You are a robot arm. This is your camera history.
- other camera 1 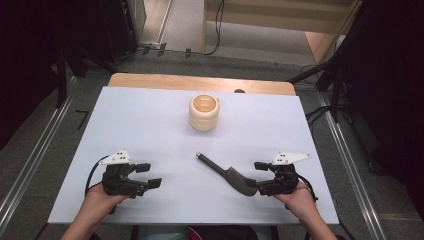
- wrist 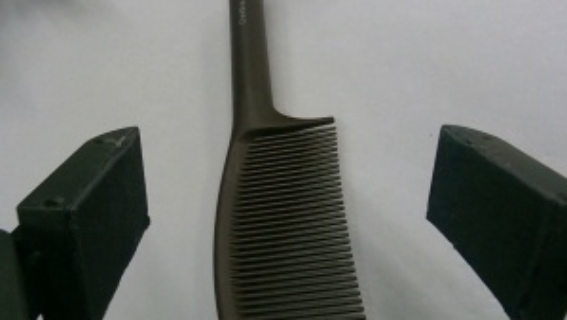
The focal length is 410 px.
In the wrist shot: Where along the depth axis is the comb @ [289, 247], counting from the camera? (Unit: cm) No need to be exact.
15
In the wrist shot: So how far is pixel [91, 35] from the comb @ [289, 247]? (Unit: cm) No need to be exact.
21
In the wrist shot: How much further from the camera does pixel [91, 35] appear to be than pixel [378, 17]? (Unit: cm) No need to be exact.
5
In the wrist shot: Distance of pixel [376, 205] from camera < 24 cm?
Yes.
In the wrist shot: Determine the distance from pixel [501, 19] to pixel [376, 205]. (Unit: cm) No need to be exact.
11
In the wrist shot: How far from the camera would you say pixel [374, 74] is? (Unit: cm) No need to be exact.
19
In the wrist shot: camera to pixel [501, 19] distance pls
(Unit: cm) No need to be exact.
19
